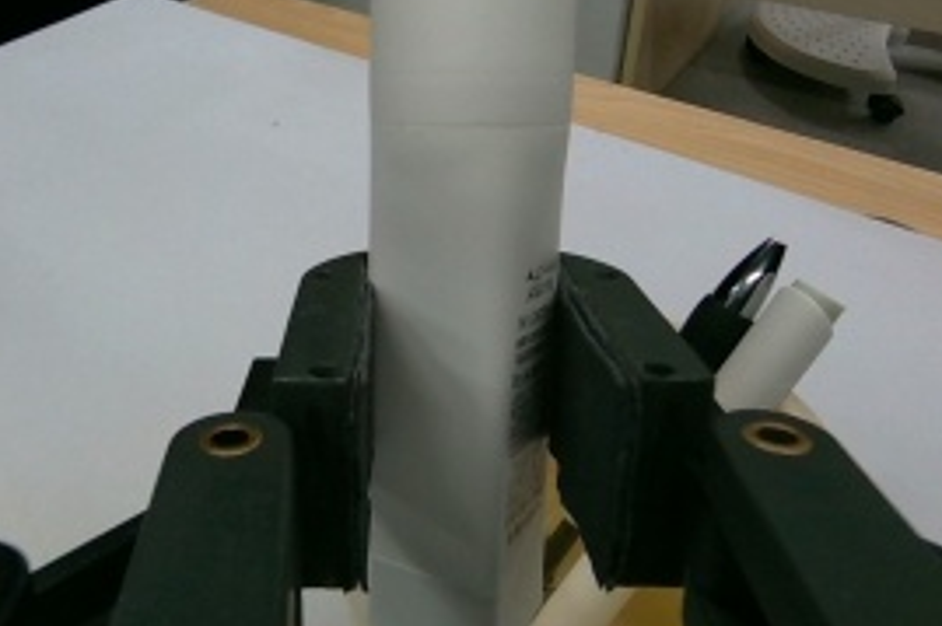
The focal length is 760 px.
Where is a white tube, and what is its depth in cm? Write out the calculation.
Location: (789, 333)
Edges: (750, 333), (803, 372)
Apparent span = sqrt((803 - 750)^2 + (372 - 333)^2) = 66 px
True span ≈ 1.2 cm
Depth = focal length * true span / apparent span = 760 * 1.2 / 66 = 13.8 cm
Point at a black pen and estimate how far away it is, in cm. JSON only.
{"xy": [719, 326], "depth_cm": 15.1}
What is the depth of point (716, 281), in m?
0.324
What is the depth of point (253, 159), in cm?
41.4
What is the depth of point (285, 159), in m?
0.413
